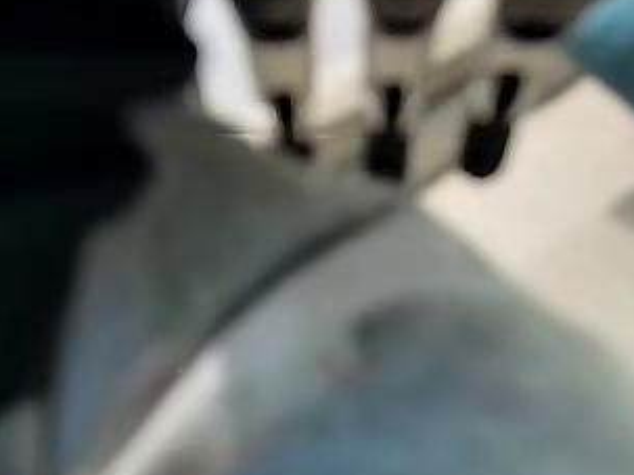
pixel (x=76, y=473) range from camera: 72 millimeters.
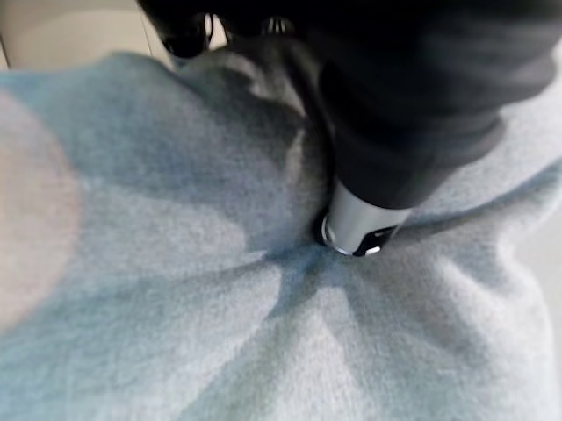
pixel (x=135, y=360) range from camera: 83 millimeters.
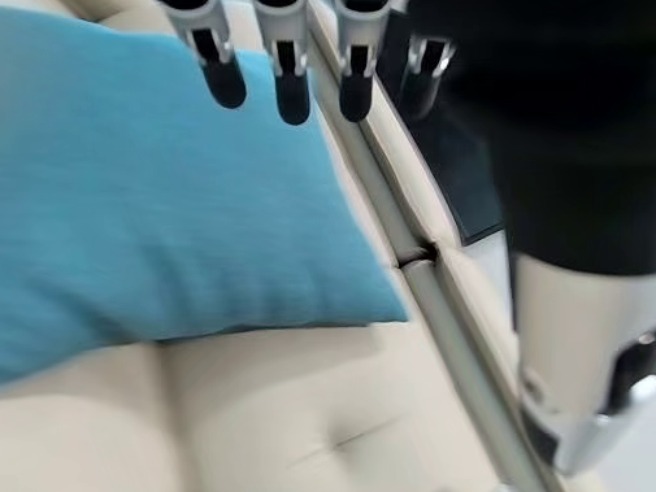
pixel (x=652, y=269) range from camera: 77 millimeters.
